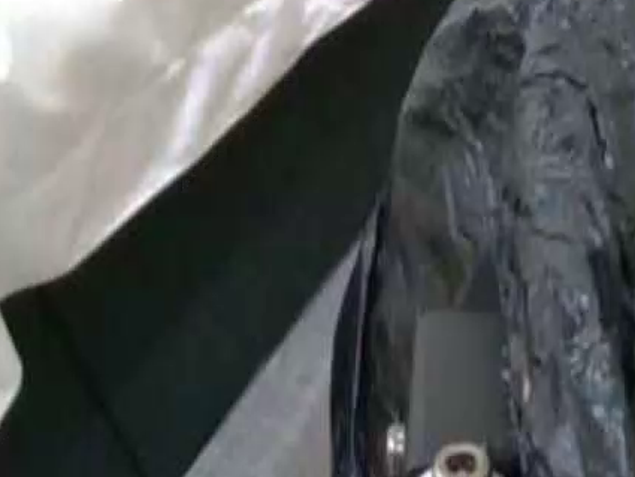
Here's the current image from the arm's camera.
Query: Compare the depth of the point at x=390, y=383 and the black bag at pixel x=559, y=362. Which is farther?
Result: That's the point at x=390, y=383.
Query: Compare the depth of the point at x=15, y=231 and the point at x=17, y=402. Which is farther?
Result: That's the point at x=17, y=402.
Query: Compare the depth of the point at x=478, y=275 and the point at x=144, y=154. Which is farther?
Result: That's the point at x=144, y=154.
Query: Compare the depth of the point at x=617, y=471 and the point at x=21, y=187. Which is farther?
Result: That's the point at x=21, y=187.
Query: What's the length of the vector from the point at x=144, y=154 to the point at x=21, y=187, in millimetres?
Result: It comes to 61 millimeters.
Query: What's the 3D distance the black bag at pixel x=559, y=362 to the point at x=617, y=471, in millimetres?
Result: It's about 13 millimeters.
